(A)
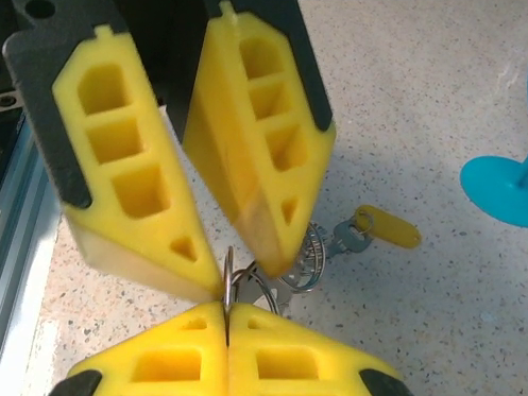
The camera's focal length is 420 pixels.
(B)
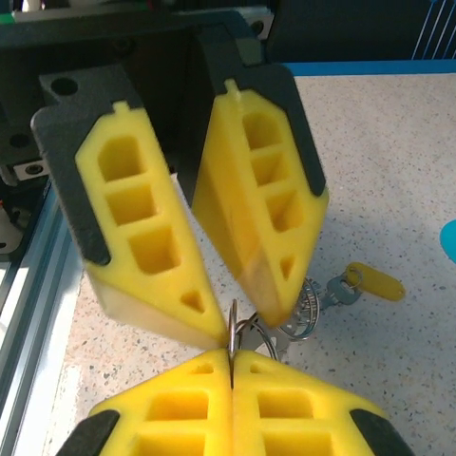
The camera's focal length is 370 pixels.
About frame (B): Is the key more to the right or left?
right
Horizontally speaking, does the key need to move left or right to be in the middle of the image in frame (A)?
left
